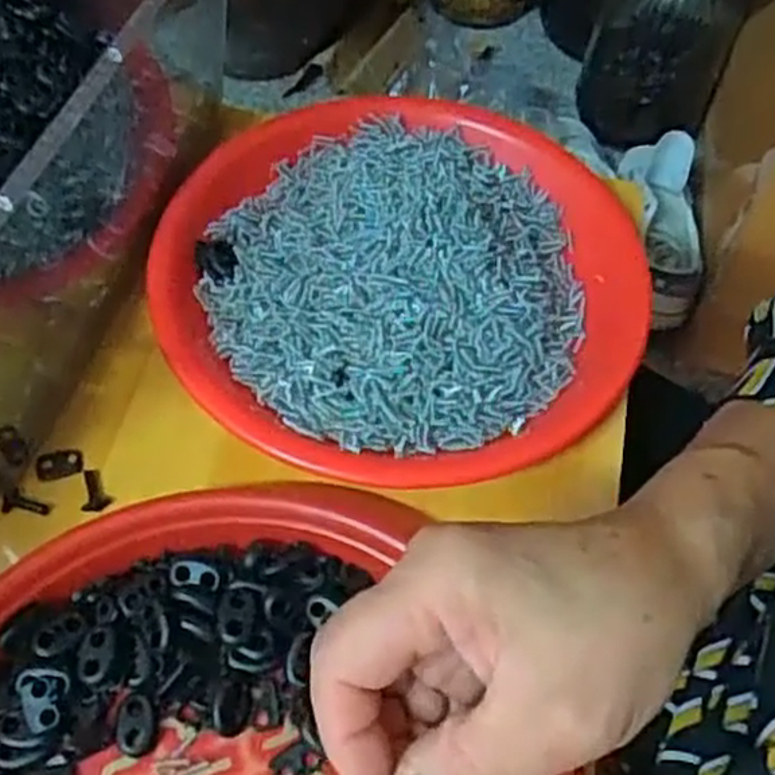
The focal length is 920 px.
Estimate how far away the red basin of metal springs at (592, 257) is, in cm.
43.3
